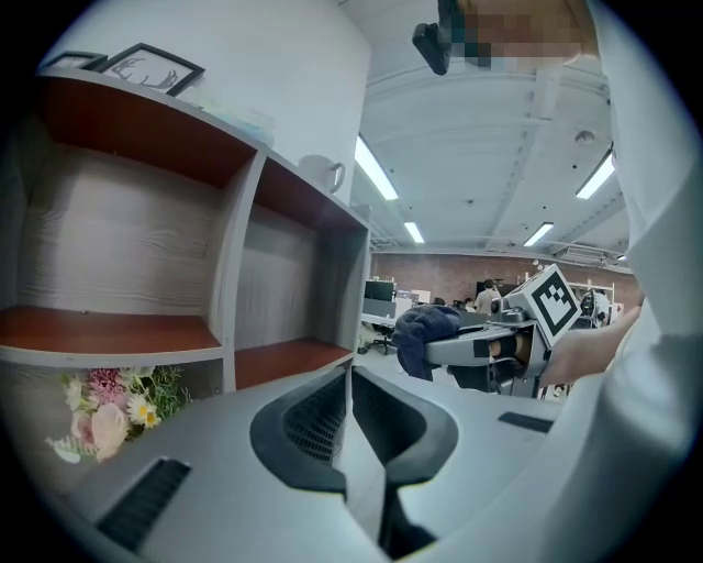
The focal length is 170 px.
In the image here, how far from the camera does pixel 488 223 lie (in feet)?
9.92

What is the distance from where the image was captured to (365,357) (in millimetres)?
2748

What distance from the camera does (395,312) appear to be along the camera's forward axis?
2.45 metres

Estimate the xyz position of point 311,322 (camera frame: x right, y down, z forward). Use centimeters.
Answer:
(-10.3, 10.6, 41.3)

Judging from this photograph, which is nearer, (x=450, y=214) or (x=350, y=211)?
(x=350, y=211)

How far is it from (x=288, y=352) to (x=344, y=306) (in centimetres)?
15.3

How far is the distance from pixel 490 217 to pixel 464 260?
5.739 ft

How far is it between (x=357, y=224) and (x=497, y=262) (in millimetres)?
5495

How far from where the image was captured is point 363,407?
0.09 meters

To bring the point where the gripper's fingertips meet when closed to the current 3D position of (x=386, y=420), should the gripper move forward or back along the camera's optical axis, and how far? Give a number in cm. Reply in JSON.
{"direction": "back", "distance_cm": 4.0}

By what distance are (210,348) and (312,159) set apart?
1.076 feet

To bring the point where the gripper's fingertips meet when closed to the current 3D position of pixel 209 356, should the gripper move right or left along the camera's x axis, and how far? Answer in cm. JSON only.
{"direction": "left", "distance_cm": 14.1}

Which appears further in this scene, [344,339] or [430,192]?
[430,192]

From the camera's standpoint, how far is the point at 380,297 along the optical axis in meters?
2.61

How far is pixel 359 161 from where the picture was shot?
1.55 metres

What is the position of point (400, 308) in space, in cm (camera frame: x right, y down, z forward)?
(74.7, 41.4, 246.2)

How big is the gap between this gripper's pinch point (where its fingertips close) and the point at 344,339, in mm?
266

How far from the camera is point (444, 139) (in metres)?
1.43

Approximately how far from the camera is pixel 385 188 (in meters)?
2.00

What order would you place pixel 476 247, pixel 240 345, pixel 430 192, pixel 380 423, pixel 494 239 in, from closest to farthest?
pixel 380 423 < pixel 240 345 < pixel 430 192 < pixel 494 239 < pixel 476 247

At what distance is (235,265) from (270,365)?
0.18 m

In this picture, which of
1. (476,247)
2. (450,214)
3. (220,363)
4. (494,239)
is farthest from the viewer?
(476,247)

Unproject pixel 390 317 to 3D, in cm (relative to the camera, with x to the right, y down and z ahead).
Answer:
(59.3, 54.6, 245.6)

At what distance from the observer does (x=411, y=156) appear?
1835 mm

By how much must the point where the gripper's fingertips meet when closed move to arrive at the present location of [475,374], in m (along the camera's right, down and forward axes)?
(0.138, 0.057, 0.044)

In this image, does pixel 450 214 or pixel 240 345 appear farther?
pixel 450 214

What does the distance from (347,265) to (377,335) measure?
3329mm
